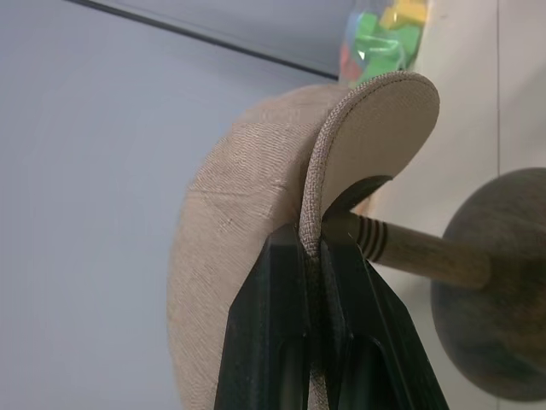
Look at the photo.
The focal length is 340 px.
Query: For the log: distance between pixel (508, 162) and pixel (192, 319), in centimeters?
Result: 24.2 centimeters.
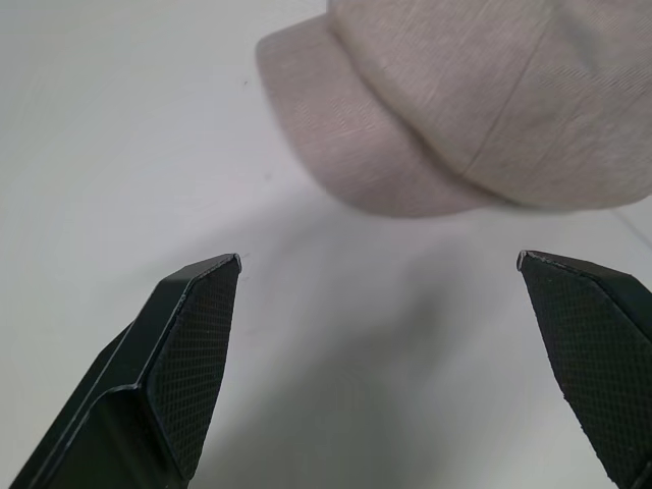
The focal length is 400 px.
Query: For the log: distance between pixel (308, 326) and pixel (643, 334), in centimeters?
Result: 11.2 centimeters.
